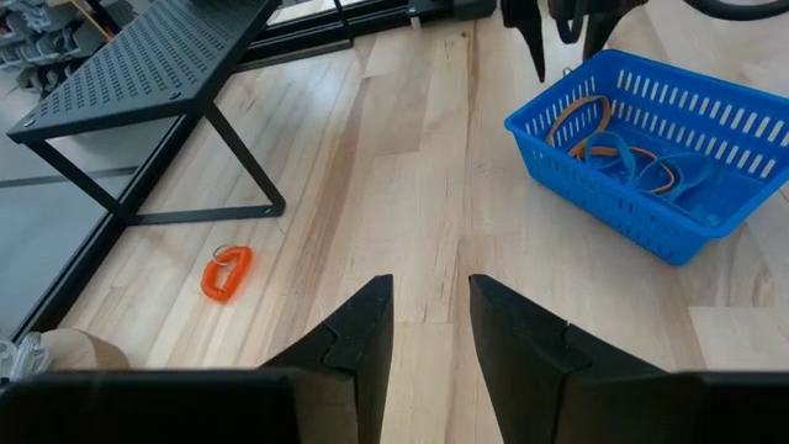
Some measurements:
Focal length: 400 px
lens-to-orange coil at pixel <234, 257> distance:
0.37 m
gripper lateral delta to the orange coil at pixel <234, 257>:
left by 0.16 m
